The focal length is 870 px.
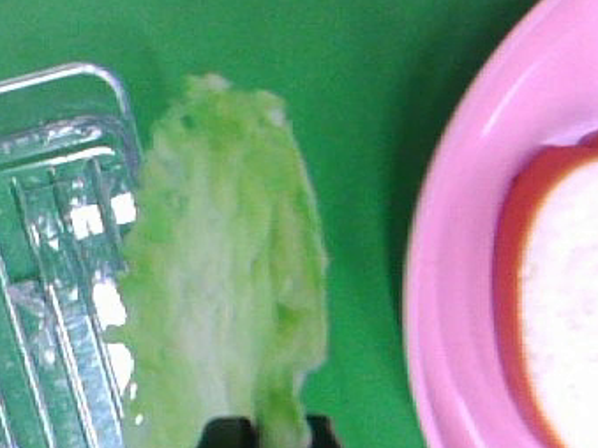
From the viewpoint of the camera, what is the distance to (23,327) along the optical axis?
245mm

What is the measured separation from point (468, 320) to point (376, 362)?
3.1 cm

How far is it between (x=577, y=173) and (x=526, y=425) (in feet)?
0.25

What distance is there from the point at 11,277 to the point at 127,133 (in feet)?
0.17

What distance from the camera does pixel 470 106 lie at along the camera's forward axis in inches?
8.62

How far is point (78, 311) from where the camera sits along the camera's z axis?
9.69 inches

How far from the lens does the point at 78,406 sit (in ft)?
0.82

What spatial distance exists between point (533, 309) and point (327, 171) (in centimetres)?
6.8

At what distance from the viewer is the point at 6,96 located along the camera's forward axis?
0.777 ft

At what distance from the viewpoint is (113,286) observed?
0.805 ft

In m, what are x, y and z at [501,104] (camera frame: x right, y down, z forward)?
(0.054, -0.031, 0.235)

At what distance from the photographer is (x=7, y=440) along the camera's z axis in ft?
0.82

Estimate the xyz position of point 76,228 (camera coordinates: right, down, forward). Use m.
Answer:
(-0.063, 0.001, 0.243)

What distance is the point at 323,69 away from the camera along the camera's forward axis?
0.25m

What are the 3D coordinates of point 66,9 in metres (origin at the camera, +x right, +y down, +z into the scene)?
(-0.063, -0.058, 0.236)

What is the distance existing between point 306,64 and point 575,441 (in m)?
0.13

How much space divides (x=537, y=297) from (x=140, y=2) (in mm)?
134

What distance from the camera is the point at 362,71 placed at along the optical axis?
0.811ft
